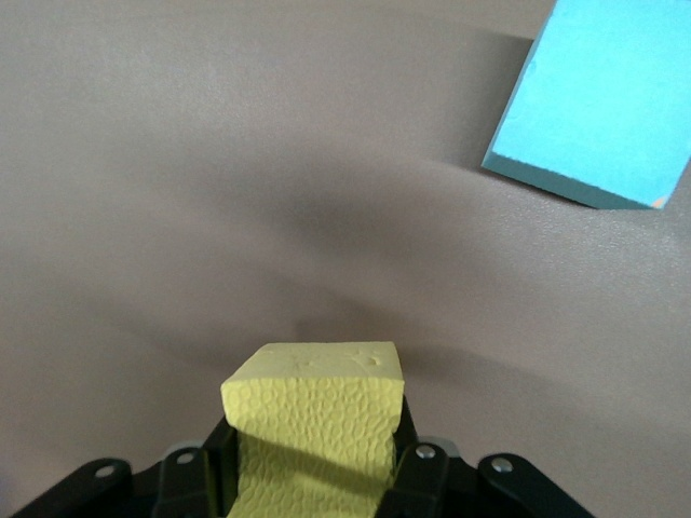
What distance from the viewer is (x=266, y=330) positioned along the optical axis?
0.800 ft

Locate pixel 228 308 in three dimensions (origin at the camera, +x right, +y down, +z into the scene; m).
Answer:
(-0.071, 0.028, 0.249)

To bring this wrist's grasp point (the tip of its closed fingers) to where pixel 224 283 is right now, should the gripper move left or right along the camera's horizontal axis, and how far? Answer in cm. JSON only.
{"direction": "left", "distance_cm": 6.3}

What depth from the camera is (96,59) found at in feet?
0.836

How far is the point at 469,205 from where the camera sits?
0.676 feet

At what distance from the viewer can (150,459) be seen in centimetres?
27.9

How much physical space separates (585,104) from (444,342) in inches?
4.98

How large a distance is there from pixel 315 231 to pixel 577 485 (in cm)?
18.5

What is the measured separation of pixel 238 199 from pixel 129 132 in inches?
3.35

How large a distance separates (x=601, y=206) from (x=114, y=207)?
27.1cm

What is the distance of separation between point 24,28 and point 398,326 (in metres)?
0.301

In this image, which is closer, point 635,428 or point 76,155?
point 635,428

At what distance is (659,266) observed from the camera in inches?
7.35

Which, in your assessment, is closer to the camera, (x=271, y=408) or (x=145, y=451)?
(x=271, y=408)

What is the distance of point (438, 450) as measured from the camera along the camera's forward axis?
0.114 meters

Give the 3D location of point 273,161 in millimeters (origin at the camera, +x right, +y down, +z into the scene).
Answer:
(-41, -55, 231)

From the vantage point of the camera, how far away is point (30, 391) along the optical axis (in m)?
0.302

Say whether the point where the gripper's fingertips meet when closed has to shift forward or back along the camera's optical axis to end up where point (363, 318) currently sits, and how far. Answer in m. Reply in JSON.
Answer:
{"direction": "forward", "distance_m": 0.063}

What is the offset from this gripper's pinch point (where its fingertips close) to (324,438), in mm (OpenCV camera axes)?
(4, -5, -36)

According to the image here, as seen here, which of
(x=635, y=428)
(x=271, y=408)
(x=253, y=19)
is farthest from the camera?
(x=253, y=19)

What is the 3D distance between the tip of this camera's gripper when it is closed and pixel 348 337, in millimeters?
70

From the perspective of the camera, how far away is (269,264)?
239 millimetres

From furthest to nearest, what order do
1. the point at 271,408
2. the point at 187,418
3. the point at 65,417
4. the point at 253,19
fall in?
the point at 65,417, the point at 187,418, the point at 253,19, the point at 271,408

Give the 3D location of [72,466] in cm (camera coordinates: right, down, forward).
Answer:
(-19.9, 14.9, 29.9)

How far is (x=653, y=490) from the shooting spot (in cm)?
19.8

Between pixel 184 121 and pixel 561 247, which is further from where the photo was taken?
pixel 184 121

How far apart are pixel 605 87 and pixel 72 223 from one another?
302 mm
